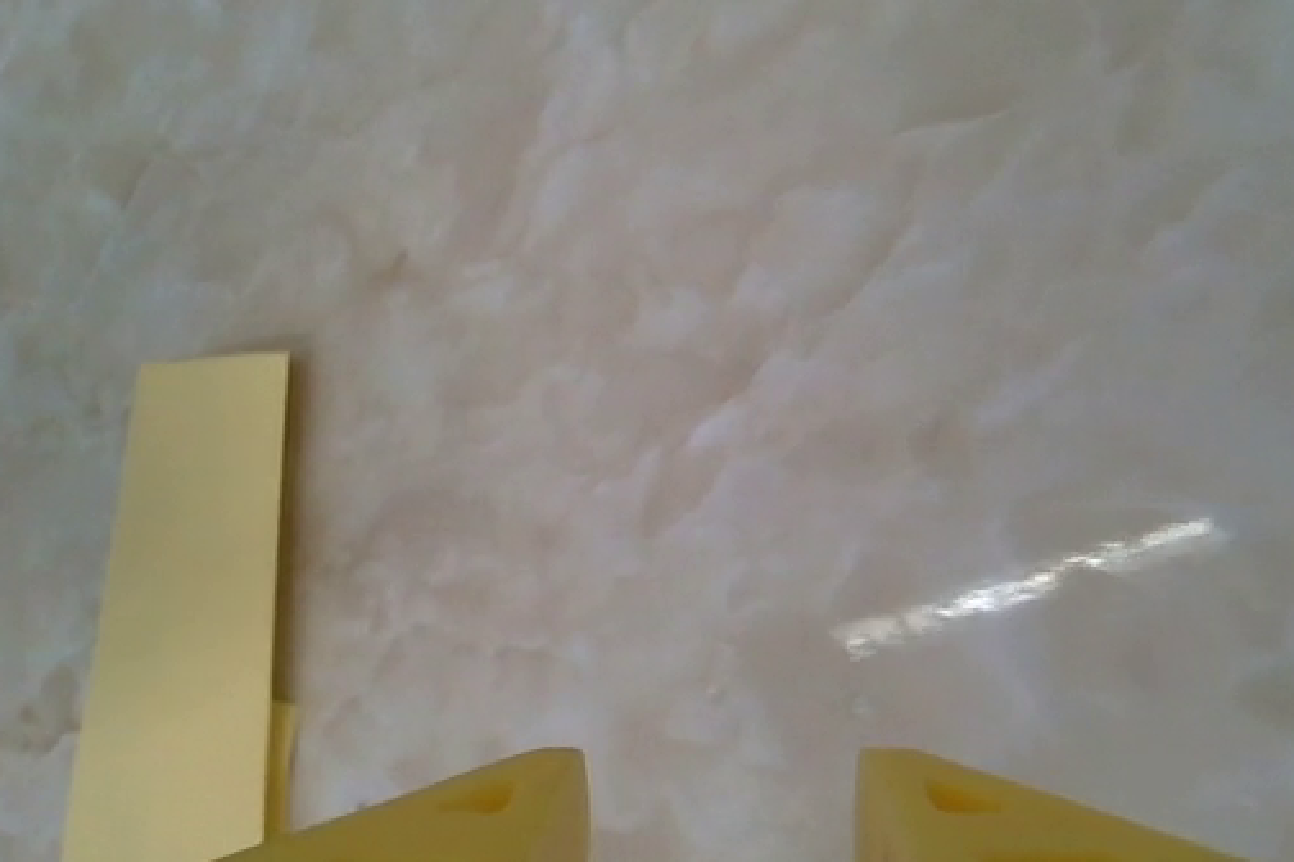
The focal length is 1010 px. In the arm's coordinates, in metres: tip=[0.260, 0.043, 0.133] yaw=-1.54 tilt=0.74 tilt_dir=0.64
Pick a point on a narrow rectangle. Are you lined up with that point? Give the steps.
Narrow rectangle: at (178, 711)
Spot straight below the gripper: (1002, 667)
Gap right in the image ≈ -0.258 m
Gap up in the image ≈ -0.027 m
Image right, in the arm's axes = (cos(yaw), sin(yaw)) = (cos(-1.54), sin(-1.54)) = (0.031, -1.000)
Image up, in the arm's axes = (-sin(yaw), cos(yaw)) = (1.000, 0.031)
Move = gap right · image right + gap up · image up = -0.258 · (0.031, -1.000) + (-0.027) · (1.000, 0.031) = (-0.035, 0.257) m
Goal = tip + move = (0.260, 0.043) + (-0.035, 0.257) = (0.225, 0.300) m
Distance to move = √((-0.035)² + 0.257²) = 0.259 m
Lined up (within 0.02 m)? 0.259 ≥ 0.02, so no
